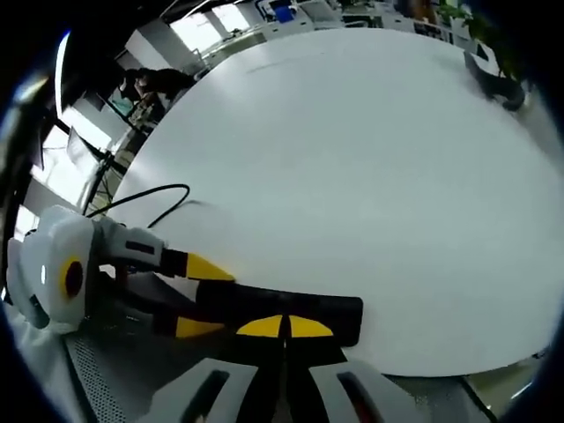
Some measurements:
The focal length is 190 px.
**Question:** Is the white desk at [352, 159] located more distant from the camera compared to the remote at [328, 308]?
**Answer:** yes

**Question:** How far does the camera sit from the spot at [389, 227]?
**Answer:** approx. 13.7 cm

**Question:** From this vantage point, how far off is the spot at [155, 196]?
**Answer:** approx. 30.1 cm

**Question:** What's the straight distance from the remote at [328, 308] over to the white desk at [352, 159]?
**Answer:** approx. 14.4 cm

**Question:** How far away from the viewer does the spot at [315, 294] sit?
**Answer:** approx. 13.1 cm

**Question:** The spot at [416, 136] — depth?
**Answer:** approx. 15.5 cm

